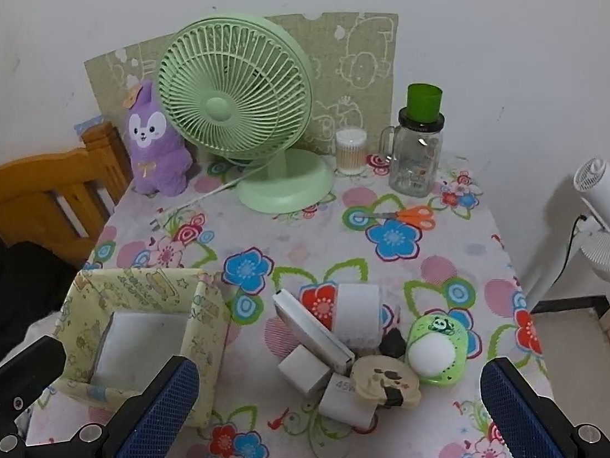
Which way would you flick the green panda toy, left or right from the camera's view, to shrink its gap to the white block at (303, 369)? left
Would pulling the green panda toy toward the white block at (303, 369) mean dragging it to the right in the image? no
